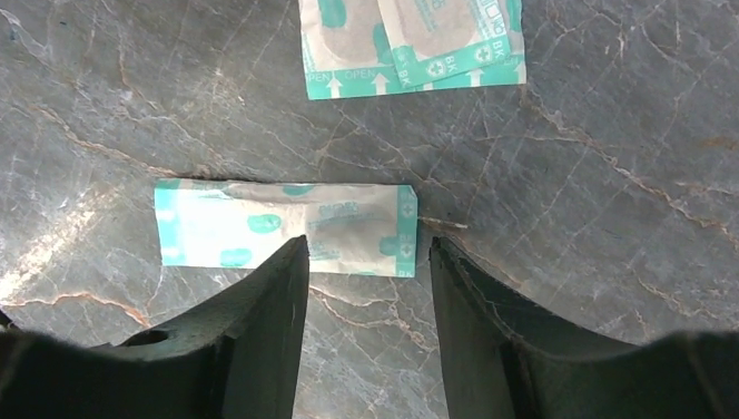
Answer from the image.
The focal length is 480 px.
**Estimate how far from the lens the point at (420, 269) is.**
around 164 millimeters

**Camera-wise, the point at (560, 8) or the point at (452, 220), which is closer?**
the point at (560, 8)

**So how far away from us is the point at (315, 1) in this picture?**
around 136 millimeters

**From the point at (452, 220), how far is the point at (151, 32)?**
around 112 millimeters

